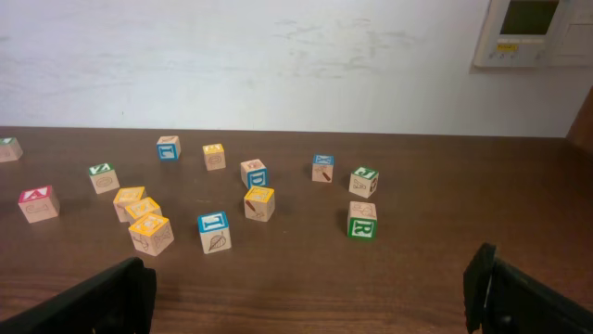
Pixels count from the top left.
The camera depth at the spot at pixel [158, 77] is 57.9 centimetres.
The camera depth at the spot at pixel [458, 276] is 30.9 centimetres.
The camera depth at the spot at pixel [51, 152] is 53.1 centimetres.
